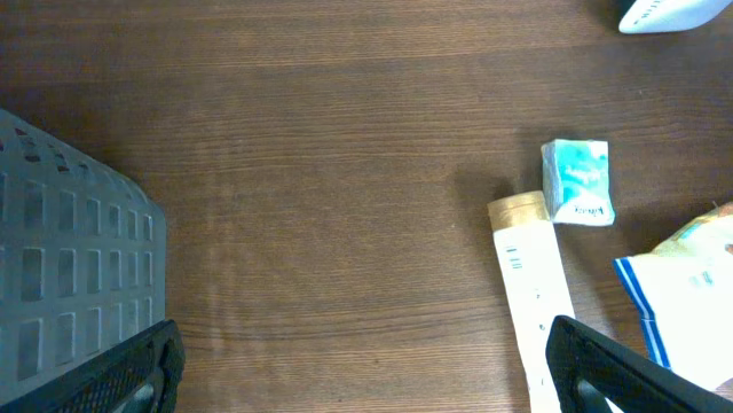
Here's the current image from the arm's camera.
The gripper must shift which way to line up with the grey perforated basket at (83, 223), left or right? For the grey perforated basket at (83, 223), it's left.
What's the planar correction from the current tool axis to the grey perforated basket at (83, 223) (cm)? In the tool frame, pointing the fingers straight at the grey perforated basket at (83, 223) calls for a shift of 17.2cm to the left and 3.4cm down.
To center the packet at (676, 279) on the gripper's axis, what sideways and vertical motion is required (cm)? The sideways and vertical offset from the gripper's axis to the packet at (676, 279) is 24.6cm to the right and 10.8cm down.
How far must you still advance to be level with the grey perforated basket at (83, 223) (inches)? It's 4.9in.
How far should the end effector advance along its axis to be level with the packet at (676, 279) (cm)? About 16.8cm.
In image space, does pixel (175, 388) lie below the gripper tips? Yes.
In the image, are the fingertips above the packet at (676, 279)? No.
